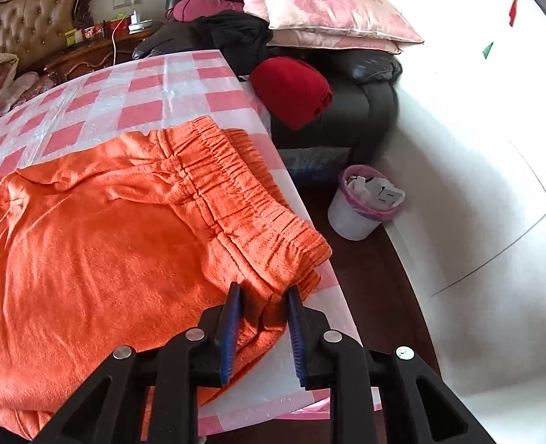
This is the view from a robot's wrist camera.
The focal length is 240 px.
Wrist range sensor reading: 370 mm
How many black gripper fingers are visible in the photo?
Two fingers

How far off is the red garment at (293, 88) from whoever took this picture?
Approximately 537 millimeters.

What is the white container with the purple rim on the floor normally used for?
Holding rubbish

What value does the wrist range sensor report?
370 mm

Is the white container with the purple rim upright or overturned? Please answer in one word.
Upright

